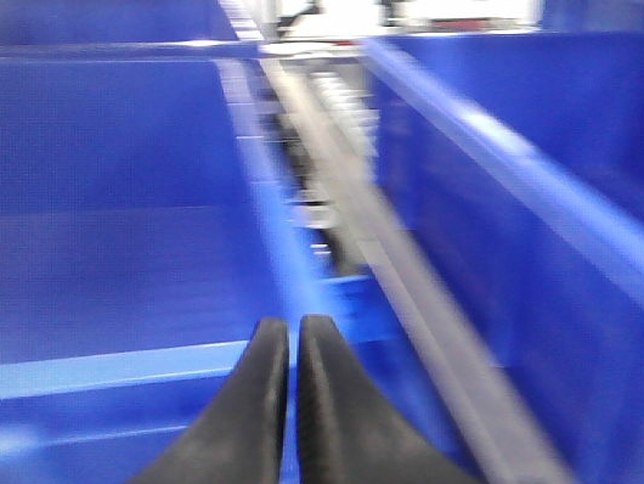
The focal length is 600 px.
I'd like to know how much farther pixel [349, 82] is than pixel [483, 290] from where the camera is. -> 672 mm
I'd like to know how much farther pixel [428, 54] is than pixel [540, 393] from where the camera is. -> 235 mm
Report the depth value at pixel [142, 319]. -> 463 mm
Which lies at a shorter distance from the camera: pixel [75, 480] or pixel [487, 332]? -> pixel [75, 480]
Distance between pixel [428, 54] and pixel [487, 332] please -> 320 mm
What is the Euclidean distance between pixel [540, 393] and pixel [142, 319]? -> 287 mm
